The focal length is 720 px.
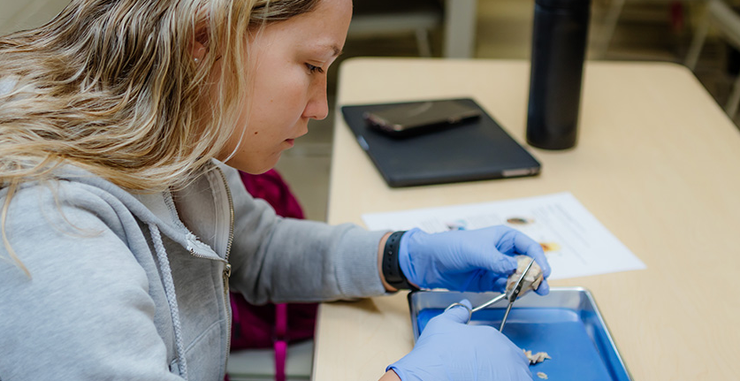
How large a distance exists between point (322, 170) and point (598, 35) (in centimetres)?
209

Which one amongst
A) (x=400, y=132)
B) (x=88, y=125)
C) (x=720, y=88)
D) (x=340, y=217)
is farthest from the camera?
(x=720, y=88)

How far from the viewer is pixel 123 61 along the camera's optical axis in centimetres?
67

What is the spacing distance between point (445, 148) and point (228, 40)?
654 millimetres

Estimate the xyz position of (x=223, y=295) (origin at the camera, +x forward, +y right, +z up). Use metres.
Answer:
(0.82, -0.17, -0.12)

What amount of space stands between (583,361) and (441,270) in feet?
0.70

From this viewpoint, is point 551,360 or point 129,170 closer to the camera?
point 129,170

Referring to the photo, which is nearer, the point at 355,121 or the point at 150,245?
the point at 150,245

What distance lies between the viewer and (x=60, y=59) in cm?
69

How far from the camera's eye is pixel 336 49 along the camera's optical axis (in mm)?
736

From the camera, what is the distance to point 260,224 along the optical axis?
0.99 m

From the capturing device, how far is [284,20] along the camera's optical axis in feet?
2.23

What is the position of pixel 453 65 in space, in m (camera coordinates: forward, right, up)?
(1.68, 0.19, 0.29)

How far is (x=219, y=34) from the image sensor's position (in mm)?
649

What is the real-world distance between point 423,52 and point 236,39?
7.49 feet

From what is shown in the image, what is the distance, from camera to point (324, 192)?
2.61 metres

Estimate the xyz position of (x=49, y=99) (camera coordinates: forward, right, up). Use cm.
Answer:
(64, -29, 8)

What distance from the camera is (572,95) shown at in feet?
4.12

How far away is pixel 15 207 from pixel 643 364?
639 mm

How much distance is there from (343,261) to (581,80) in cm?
59

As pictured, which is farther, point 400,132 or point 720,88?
point 720,88

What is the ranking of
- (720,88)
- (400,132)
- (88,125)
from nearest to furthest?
(88,125) < (400,132) < (720,88)

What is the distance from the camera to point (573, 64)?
123cm
